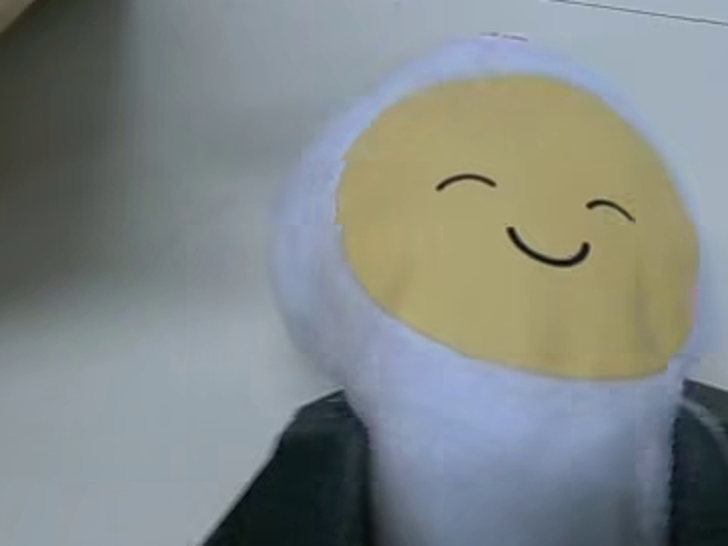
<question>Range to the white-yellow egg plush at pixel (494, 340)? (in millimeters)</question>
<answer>78 millimeters</answer>
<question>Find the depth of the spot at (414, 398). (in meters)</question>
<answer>0.077 meters</answer>
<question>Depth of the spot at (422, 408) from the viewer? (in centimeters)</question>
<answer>7.6 centimeters</answer>
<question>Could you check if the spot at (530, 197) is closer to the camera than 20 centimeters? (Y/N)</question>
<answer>Y</answer>
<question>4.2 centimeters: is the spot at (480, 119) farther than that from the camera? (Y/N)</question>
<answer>Y</answer>
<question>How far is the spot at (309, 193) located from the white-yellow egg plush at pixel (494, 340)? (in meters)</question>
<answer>0.043 meters</answer>
